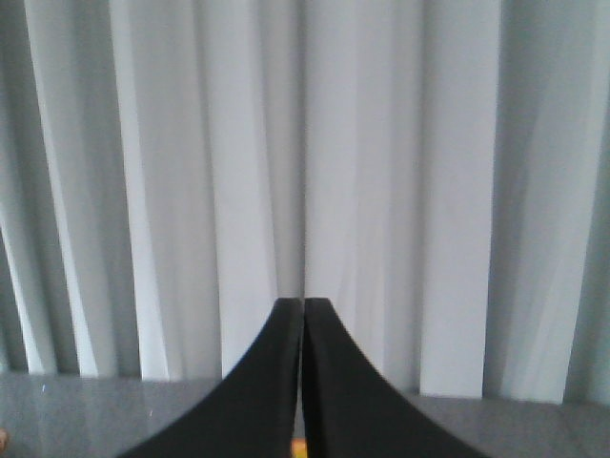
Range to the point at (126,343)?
approx. 79.7 cm
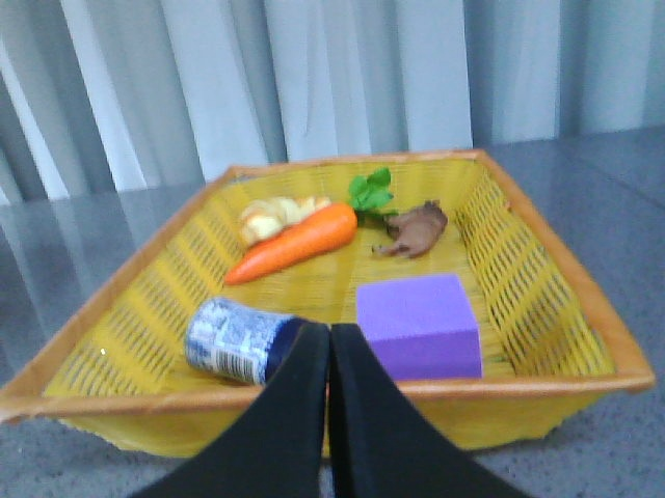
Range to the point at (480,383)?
approx. 20.7 cm
